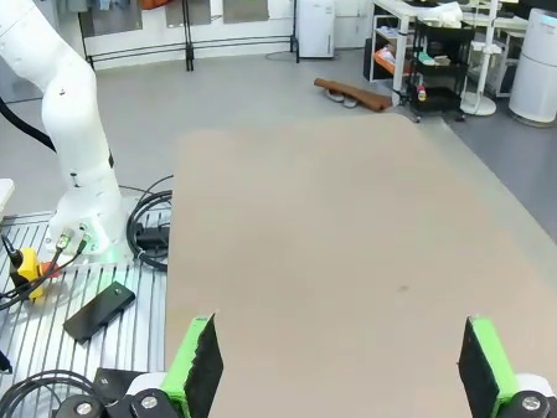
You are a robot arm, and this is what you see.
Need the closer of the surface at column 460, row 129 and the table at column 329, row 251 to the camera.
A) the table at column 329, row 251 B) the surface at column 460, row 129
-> A) the table at column 329, row 251
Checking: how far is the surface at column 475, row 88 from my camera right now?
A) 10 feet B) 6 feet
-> A) 10 feet
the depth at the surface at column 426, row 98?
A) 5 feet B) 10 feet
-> B) 10 feet
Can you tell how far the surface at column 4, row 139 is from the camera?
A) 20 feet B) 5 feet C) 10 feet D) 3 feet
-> C) 10 feet
